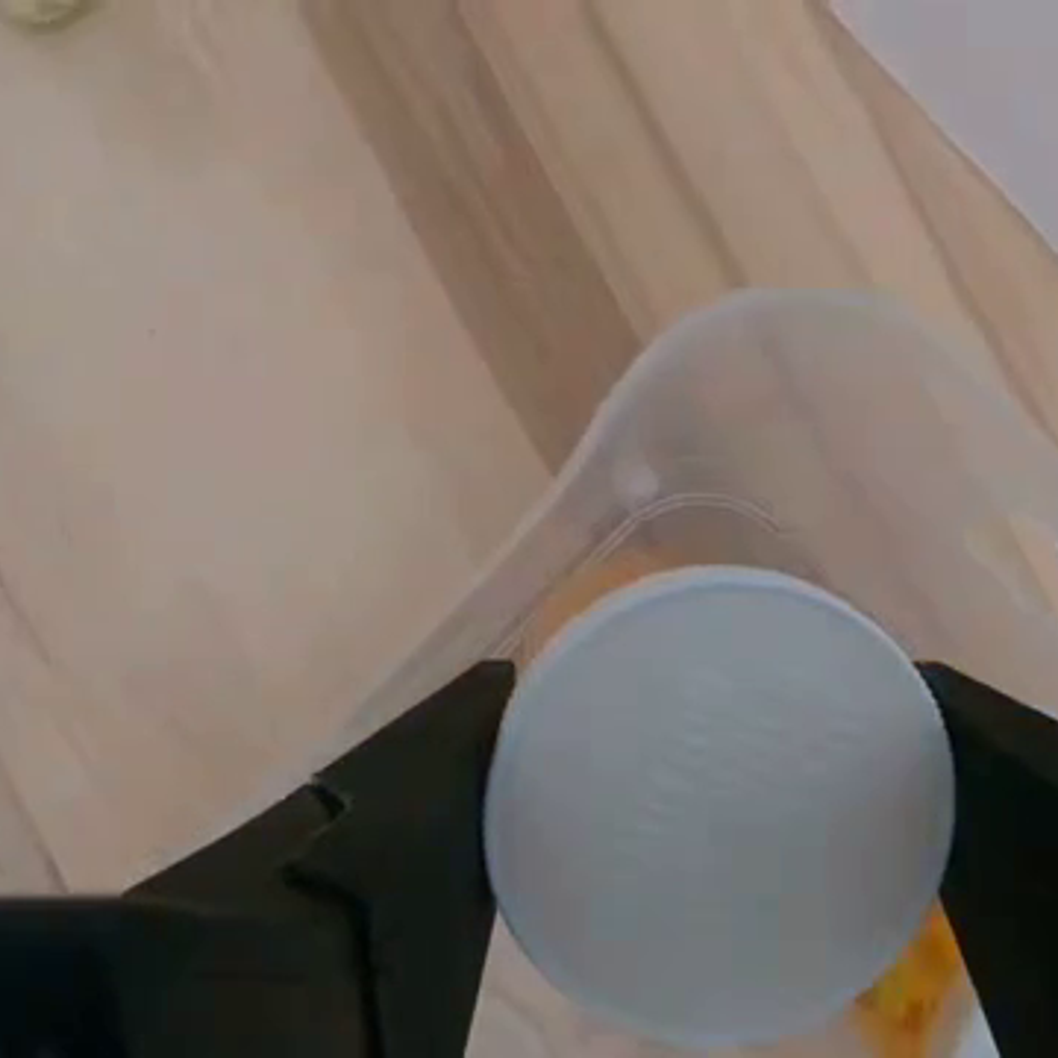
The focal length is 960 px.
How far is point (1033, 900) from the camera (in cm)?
7.9
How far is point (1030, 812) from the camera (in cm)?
7.9
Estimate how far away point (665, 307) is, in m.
0.183
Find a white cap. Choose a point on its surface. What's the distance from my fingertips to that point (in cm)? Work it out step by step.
Where the fingertips would meet: at (728, 698), depth ≈ 10.9 cm
White cap: at (718, 780), depth ≈ 8.3 cm
Ahead = object depth − fingertip depth = 8.3 − 10.9 = -2.6 cm
Right of the fingertips ≈ -0.3 cm
Down from the fingertips ≈ 0.3 cm
Distance = √(ahead² + right² + down²) = √((-2.6)² + (-0.3)² + 0.3²) = 2.6 cm
